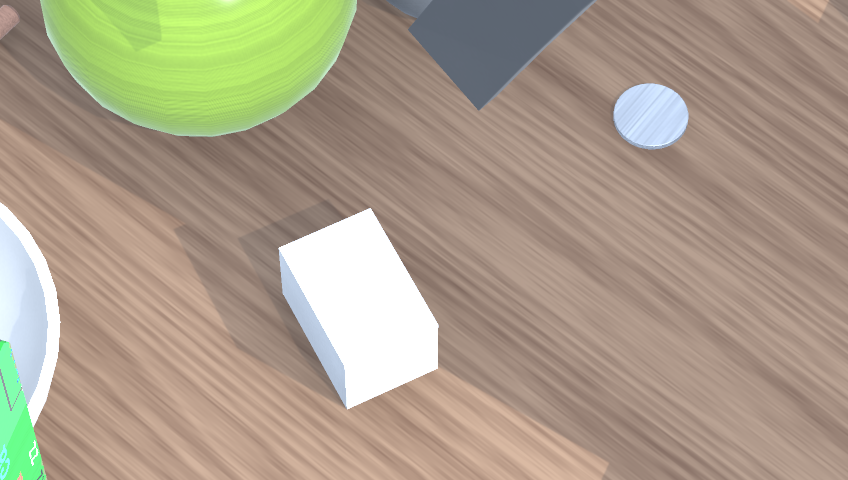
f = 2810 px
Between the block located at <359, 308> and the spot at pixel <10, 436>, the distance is 16.5 centimeters.
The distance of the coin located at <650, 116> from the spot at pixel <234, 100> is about 11.8 centimeters.
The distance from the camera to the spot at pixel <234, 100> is 71.7 centimeters.
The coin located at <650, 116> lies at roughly 76.1 centimeters from the camera.
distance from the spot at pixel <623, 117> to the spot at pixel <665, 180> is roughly 2.2 centimeters
